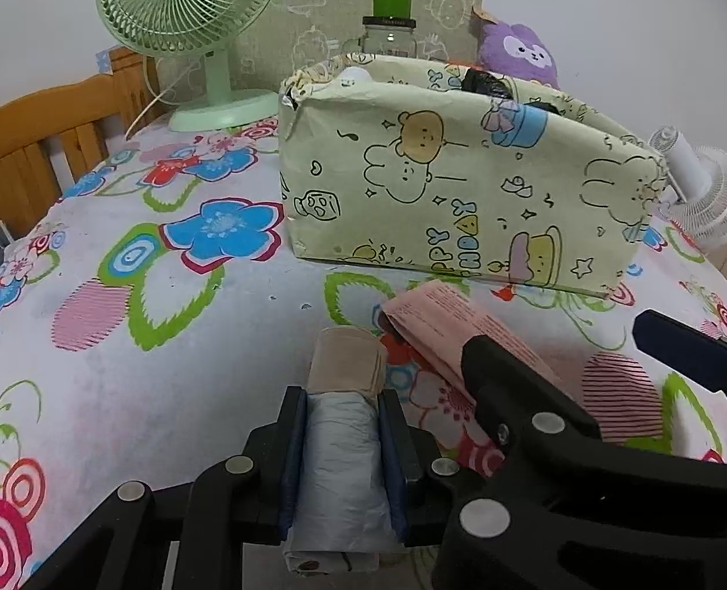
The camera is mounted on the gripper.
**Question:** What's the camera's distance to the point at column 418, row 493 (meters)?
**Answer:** About 0.070 meters from the camera.

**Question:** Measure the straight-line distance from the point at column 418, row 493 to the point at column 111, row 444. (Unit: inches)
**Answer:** Estimated: 4.7 inches.

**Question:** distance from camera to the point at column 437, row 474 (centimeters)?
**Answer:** 7.3 centimeters from the camera.

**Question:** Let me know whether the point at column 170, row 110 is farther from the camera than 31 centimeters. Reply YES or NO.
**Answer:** YES

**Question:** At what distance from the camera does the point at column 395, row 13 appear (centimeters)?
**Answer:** Looks like 35.0 centimeters.

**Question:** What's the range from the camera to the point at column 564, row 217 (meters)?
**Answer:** It's roughly 0.151 meters from the lens.

